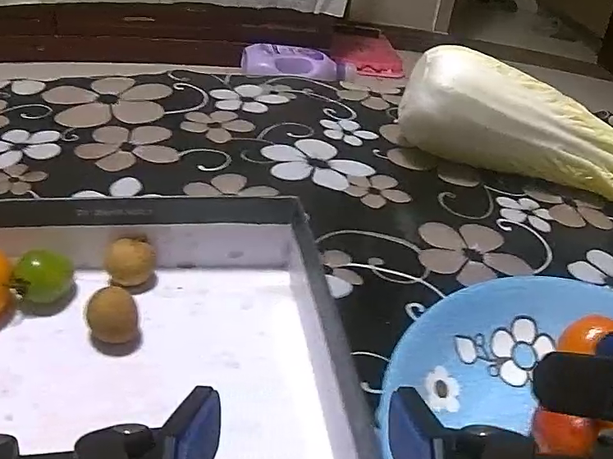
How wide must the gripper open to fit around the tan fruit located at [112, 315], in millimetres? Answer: 23
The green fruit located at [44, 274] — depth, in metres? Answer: 0.267
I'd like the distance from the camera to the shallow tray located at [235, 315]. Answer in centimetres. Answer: 29.4
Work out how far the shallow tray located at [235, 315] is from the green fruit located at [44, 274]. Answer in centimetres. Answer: 9.4
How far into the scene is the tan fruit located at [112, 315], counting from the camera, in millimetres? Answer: 254
